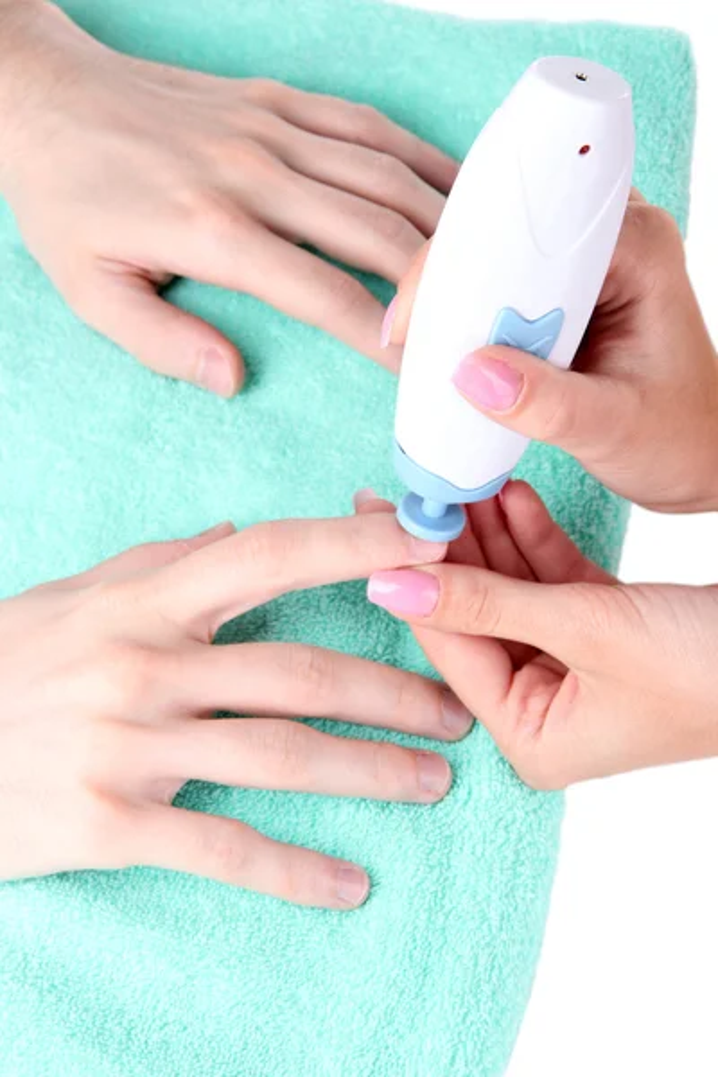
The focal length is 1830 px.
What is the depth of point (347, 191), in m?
0.766
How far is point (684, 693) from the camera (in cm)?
62.7
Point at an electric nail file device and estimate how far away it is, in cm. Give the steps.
Location: (510, 275)
Edges: (413, 534), (589, 63)
Apparent span = sqrt((589 - 413)**2 + (534 - 63)**2) = 503 px
Physical span ~ 14.5 cm
Depth = focal length * physical span / apparent span = 1830 * 14.5 / 503 = 52.8 cm
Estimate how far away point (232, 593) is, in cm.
64.8
